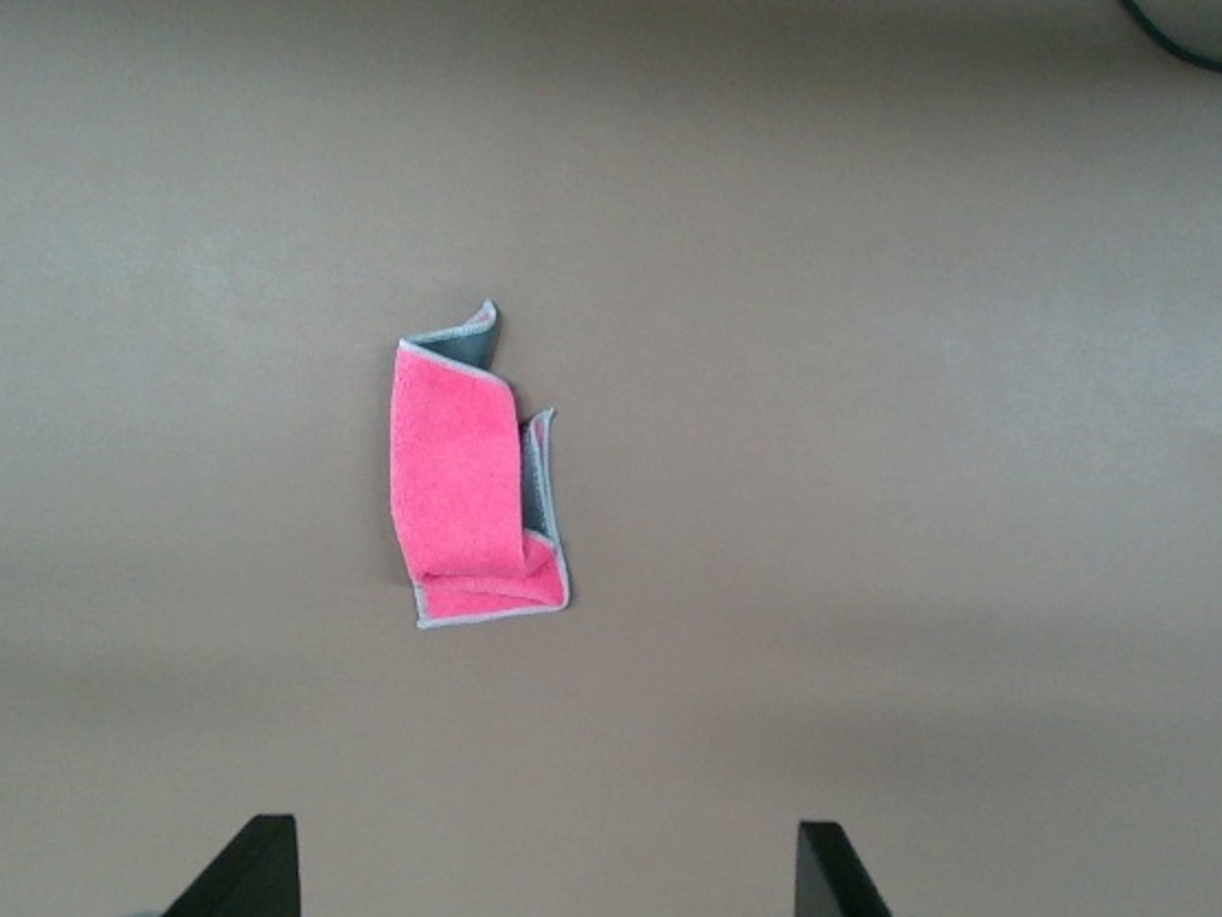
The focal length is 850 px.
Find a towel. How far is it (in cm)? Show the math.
Position in the image: (474, 501)
Endpoints: (456, 327), (489, 619)
Apparent size = √((489 − 456)² + (619 − 327)²) = 294 px
Physical size ≈ 19.3 cm
Distance = focal length × physical size / apparent size = 850 × 19.3 / 294 = 55.8 cm
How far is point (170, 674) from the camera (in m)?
0.581
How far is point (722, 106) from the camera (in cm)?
53.6
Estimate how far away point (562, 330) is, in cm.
55.5
